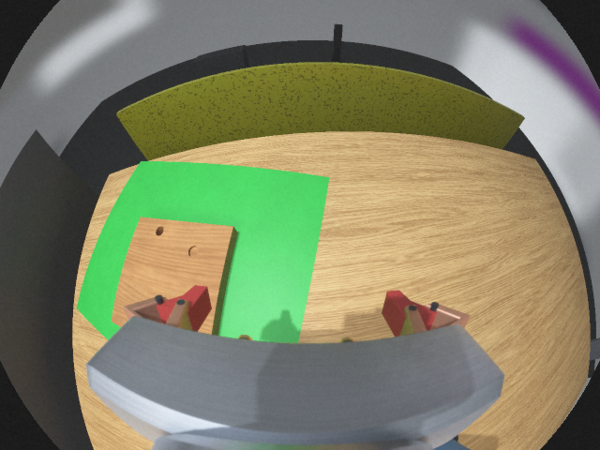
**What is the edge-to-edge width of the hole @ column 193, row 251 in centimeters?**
1.9

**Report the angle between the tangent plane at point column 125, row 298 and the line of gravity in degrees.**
90

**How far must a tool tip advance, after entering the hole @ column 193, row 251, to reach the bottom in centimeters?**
0.5

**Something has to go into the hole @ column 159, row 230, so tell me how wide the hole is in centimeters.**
1.9

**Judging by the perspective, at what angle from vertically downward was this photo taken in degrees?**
27

